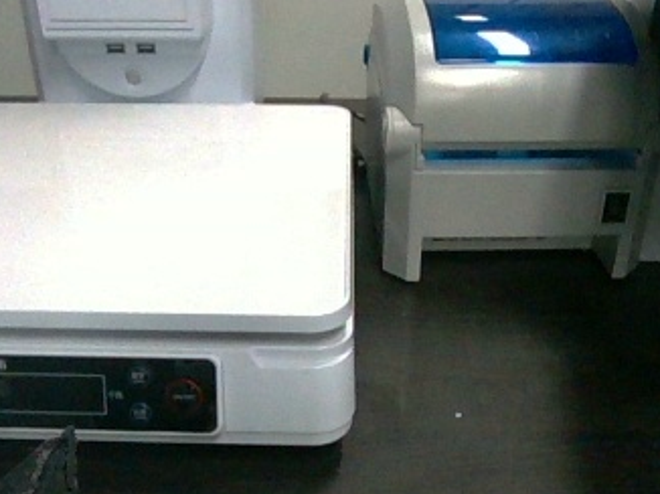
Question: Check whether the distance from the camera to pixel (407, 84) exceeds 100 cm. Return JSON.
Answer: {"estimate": false}

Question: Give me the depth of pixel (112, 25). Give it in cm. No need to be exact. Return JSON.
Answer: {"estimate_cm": 62}

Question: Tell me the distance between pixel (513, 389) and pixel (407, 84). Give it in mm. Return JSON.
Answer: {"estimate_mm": 194}

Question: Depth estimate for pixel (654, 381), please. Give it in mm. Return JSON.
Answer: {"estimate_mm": 462}

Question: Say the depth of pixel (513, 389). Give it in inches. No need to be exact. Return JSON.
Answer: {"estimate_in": 18}

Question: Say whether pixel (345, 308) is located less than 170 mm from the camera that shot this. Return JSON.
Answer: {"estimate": false}

